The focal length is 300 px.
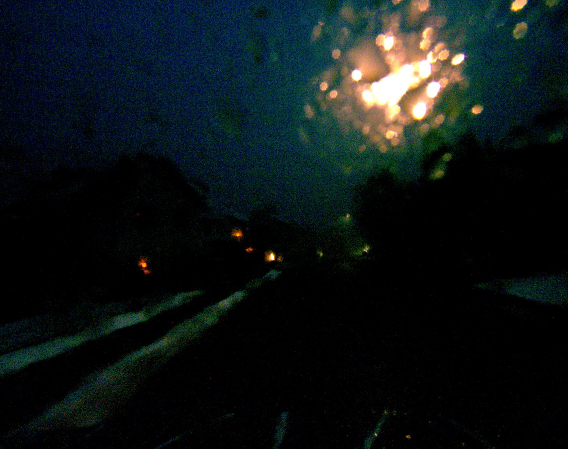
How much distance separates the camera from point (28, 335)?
7.12 meters

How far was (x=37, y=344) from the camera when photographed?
552 centimetres

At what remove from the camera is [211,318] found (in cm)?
766

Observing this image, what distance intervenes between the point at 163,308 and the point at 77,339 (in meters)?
3.19

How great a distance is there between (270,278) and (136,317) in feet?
37.7

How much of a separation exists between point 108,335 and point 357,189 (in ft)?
141

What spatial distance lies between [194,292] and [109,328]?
589 centimetres

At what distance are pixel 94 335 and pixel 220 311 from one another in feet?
10.9

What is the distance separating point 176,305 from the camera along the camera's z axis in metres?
9.60

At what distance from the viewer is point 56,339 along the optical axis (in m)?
5.40

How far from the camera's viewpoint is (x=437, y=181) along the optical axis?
29.8 meters

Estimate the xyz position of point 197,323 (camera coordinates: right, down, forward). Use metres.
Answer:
(-2.13, 2.41, 7.15)

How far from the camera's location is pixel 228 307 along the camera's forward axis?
30.8 feet

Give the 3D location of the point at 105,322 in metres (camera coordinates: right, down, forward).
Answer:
(-4.33, 2.34, 7.04)

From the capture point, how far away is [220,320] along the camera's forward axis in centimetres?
762

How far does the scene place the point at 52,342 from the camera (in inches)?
218

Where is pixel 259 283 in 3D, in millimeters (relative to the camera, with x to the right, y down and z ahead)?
(-1341, 3147, 15749)
